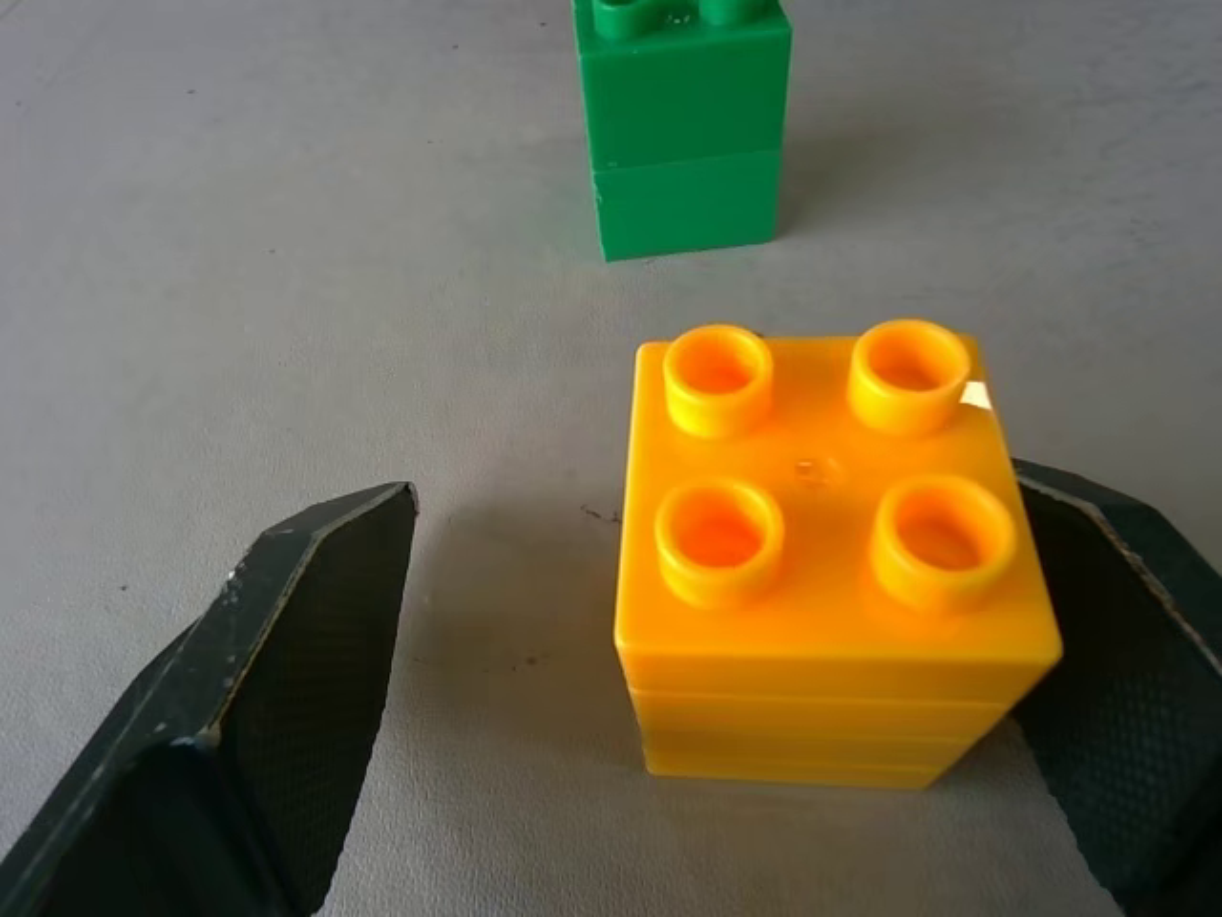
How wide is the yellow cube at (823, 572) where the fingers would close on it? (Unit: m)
0.04 meters

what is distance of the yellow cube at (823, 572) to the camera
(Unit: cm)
6 centimeters

